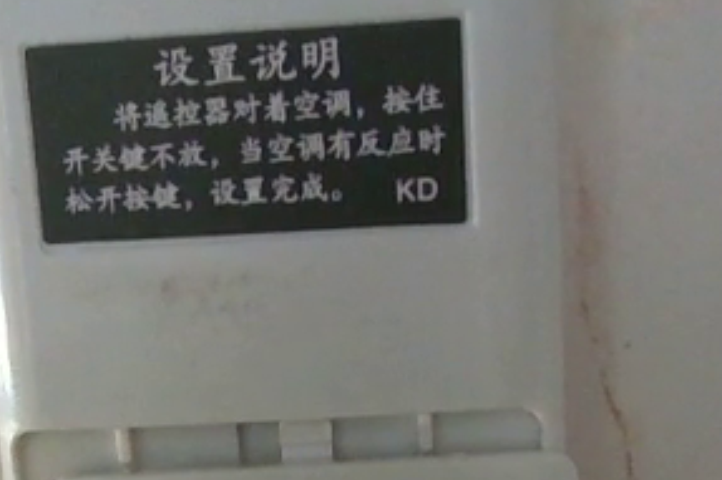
Looking at the black label at (x=262, y=131), how wide is it?
Something like 17 millimetres.
Check the length of the black label at (x=262, y=131).
I make the black label at (x=262, y=131) about 37 millimetres.
